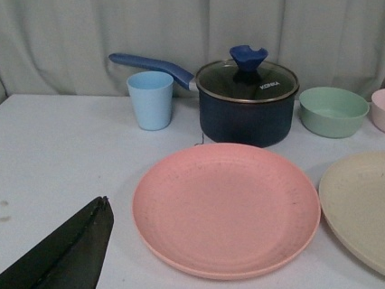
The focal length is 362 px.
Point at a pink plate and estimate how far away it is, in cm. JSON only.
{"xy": [226, 208], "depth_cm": 46.1}
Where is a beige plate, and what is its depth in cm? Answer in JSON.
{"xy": [372, 205], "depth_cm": 46.1}
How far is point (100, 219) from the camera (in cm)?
9.2
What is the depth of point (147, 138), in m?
0.602
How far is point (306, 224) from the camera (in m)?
0.416
